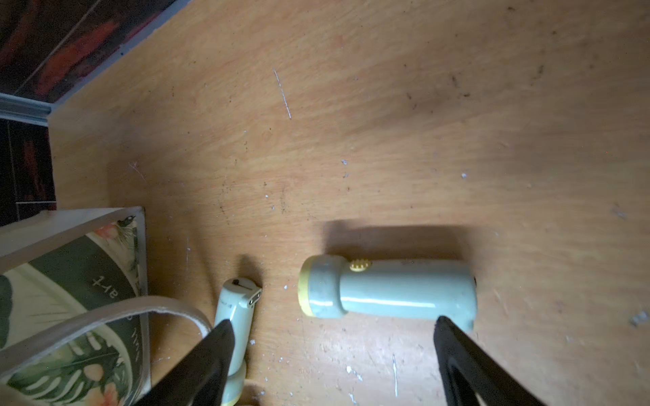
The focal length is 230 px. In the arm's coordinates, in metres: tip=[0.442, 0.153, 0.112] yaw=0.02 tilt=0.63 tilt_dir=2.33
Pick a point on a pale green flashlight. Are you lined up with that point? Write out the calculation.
Pale green flashlight: pixel (387, 291)
Going straight down, the gripper lands at: (375, 283)
Offset right in the picture ≈ 0.008 m
Offset up in the picture ≈ -0.004 m
Picture right, in the arm's axes = (cos(yaw), sin(yaw)) = (cos(0.02), sin(0.02)) = (1.000, 0.020)
Picture up, in the arm's axes = (-sin(yaw), cos(yaw)) = (-0.020, 1.000)
Move = offset right × picture right + offset up × picture up = 0.008 × (1.000, 0.020) + (-0.004) × (-0.020, 1.000) = (0.008, -0.004) m
Goal = tip + move = (0.442, 0.153) + (0.008, -0.004) = (0.450, 0.149) m
Distance to move = √(0.008² + (-0.004)²) = 0.009 m
Lined up (within 0.02 m)? 0.009 < 0.02, so yes
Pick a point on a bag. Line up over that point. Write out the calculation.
Bag: pixel (70, 280)
Going straight down, the gripper lands at: (375, 283)
Offset right in the picture ≈ -0.294 m
Offset up in the picture ≈ -0.027 m
Picture right, in the arm's axes = (cos(yaw), sin(yaw)) = (cos(0.02), sin(0.02)) = (1.000, 0.020)
Picture up, in the arm's axes = (-sin(yaw), cos(yaw)) = (-0.020, 1.000)
Move = offset right × picture right + offset up × picture up = -0.294 × (1.000, 0.020) + (-0.027) × (-0.020, 1.000) = (-0.293, -0.033) m
Goal = tip + move = (0.442, 0.153) + (-0.293, -0.033) = (0.149, 0.120) m
Distance to move = √((-0.293)² + (-0.033)²) = 0.295 m
Lined up before moving (within 0.02 m)? 0.295 ≥ 0.02, so no
